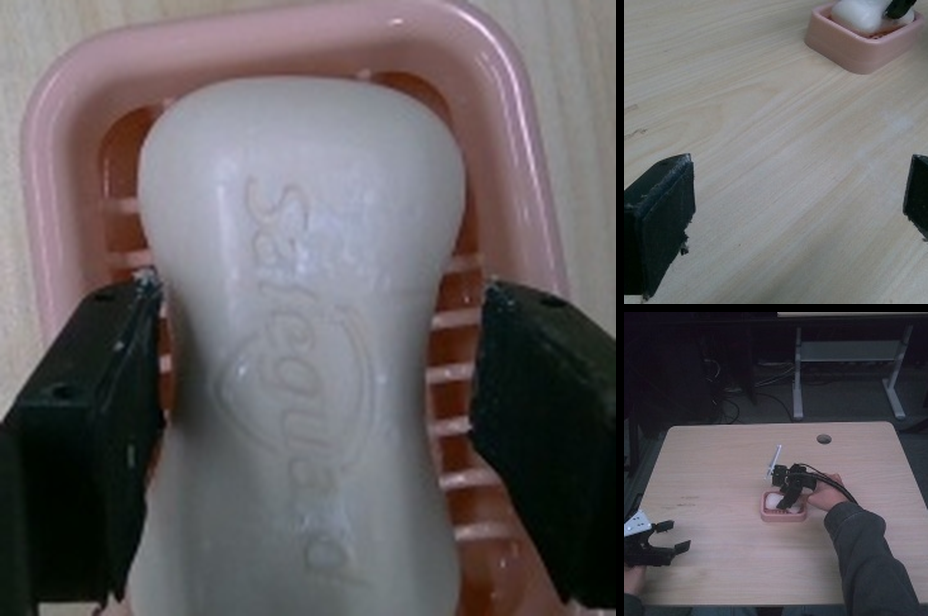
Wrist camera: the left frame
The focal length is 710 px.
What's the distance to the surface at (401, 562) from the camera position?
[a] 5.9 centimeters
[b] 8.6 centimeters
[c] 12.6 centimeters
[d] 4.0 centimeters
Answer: [b]
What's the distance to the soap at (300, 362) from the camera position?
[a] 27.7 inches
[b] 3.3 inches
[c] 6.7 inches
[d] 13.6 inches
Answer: [b]
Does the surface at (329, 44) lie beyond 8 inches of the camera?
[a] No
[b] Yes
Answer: [a]
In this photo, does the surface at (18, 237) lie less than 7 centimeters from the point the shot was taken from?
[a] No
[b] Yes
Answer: [a]
